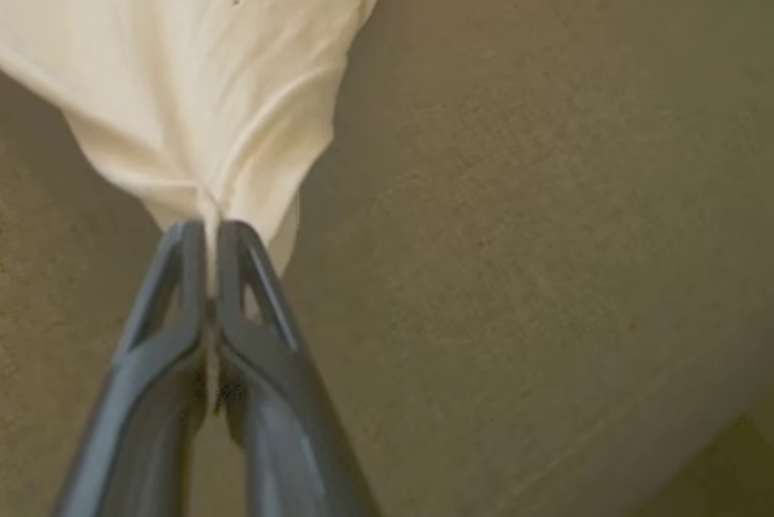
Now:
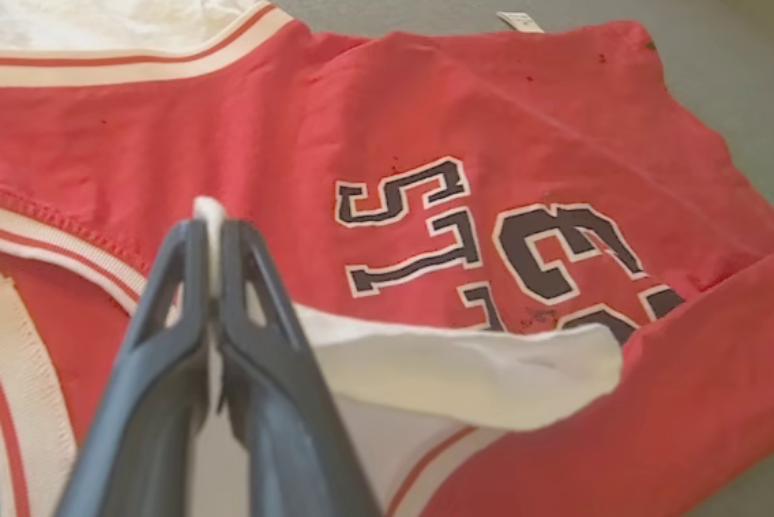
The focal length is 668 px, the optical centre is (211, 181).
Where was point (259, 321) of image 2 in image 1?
on the gripper
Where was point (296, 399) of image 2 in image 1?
on the gripper
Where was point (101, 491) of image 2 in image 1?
on the gripper
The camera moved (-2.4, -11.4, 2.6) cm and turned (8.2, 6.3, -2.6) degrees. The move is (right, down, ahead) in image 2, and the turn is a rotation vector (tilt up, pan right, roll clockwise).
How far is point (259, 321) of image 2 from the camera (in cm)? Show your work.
Same point in image 1: it moves with the camera, so can't triangulate
Estimated depth ≈ 8.7 cm
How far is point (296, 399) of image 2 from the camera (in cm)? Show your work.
Same point in image 1: it moves with the camera, so can't triangulate
Estimated depth ≈ 7.3 cm
